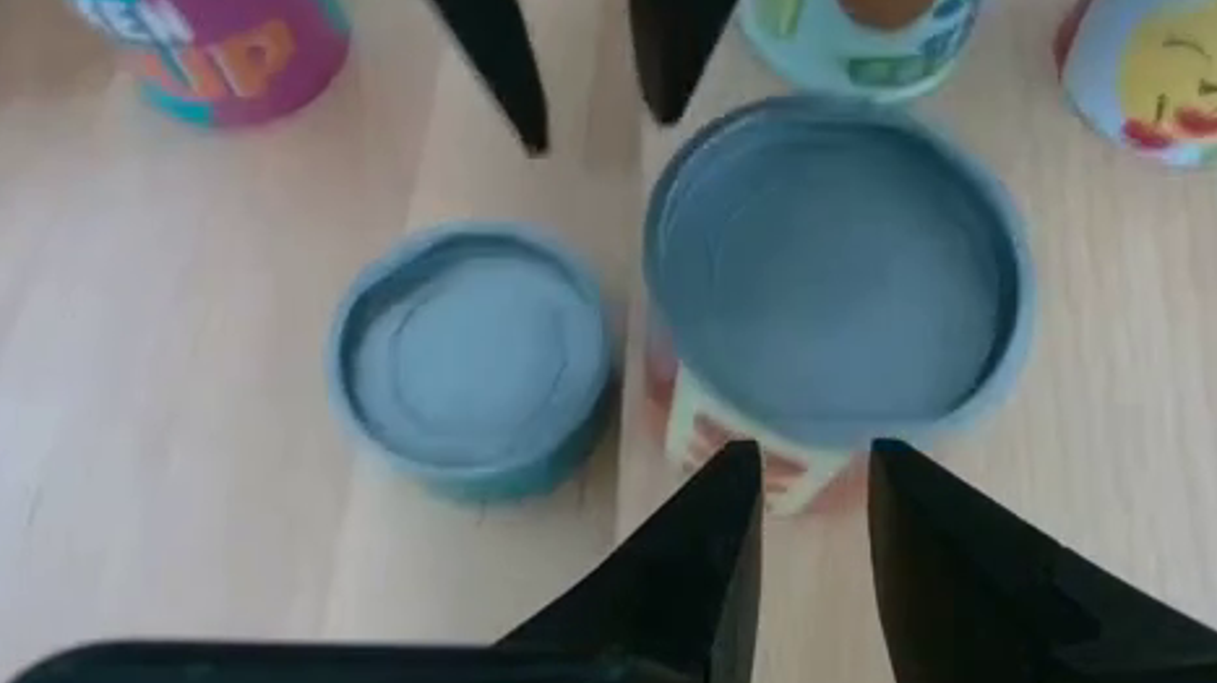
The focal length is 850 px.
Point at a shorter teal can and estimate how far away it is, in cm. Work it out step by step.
Pixel: (470, 355)
Edge pixels: (400, 465), (559, 249)
Apparent size = √((559 - 400)² + (465 - 249)²) = 268 px
True size ≈ 6.3 cm
Distance = focal length × true size / apparent size = 850 × 6.3 / 268 = 20.0 cm
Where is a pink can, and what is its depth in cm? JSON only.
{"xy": [207, 3], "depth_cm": 20.8}
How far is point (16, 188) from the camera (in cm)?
23.5
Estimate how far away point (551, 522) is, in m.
0.215
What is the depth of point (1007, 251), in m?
0.146
